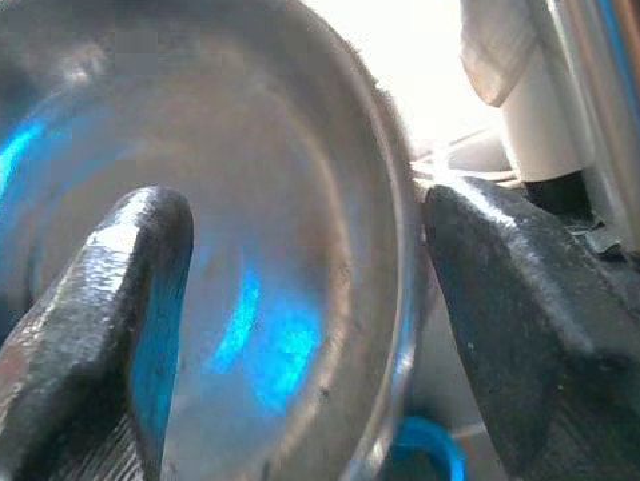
### Work out how far the spot at (211, 20) is from the camera's viewpoint.
1. 5.5 inches 2. 3.8 inches
1

### Work out how far the spot at (211, 255) is from the camera's viewpoint.
1. 5.8 inches 2. 3.8 inches
1

### Work out how far the spot at (278, 38) is from the camera's viewpoint.
1. 2.9 inches 2. 5.1 inches
2

### Work out how far the spot at (80, 78) is from the camera's viewpoint.
1. 6.5 inches 2. 10.1 inches
1

### Work out how far the spot at (295, 161) is from the camera's viewpoint.
1. 5.4 inches 2. 9.7 inches 3. 17.5 inches
1

### Work out how far the spot at (560, 233) is from the camera's viewpoint.
1. 2.9 inches 2. 6.2 inches
1

